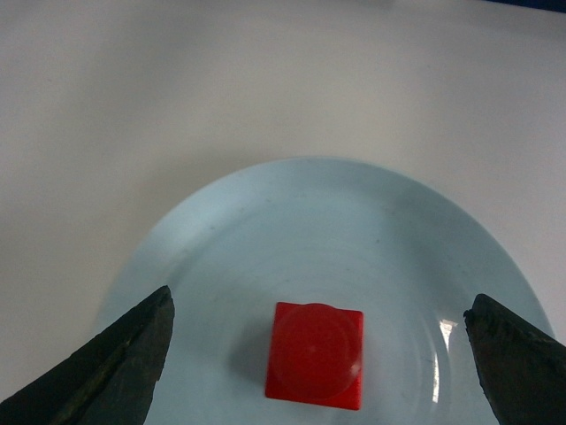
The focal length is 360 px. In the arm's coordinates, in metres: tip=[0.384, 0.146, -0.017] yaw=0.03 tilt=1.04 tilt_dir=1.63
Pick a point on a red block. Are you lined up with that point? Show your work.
Red block: at (315, 350)
Spot straight below the gripper: (319, 320)
Gap right in the picture ≈ -0.001 m
Gap up in the picture ≈ -0.010 m
Picture right, in the arm's axes = (cos(yaw), sin(yaw)) = (cos(0.03), sin(0.03)) = (1.000, 0.030)
Picture up, in the arm's axes = (-sin(yaw), cos(yaw)) = (-0.030, 1.000)
Move = gap right · picture right + gap up · picture up = -0.001 · (1.000, 0.030) + (-0.010) · (-0.030, 1.000) = (-0.001, -0.010) m
Target = tip + move = (0.384, 0.146) + (-0.001, -0.010) = (0.383, 0.136) m
Length of the move = √((-0.001)² + (-0.010)²) = 0.010 m
Lined up (within 0.02 m)? 0.010 < 0.02, so yes
